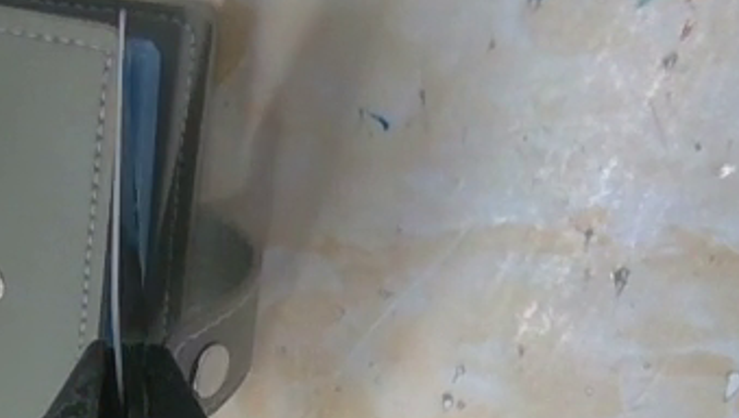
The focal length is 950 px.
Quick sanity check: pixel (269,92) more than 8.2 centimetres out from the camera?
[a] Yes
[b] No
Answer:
a
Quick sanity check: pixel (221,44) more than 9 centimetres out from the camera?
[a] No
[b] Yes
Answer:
b
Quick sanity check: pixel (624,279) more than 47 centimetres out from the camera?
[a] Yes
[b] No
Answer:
b
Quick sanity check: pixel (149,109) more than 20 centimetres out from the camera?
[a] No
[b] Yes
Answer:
a
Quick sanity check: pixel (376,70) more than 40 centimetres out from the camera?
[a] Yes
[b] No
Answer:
b
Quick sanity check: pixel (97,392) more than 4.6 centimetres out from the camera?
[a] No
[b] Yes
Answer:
b
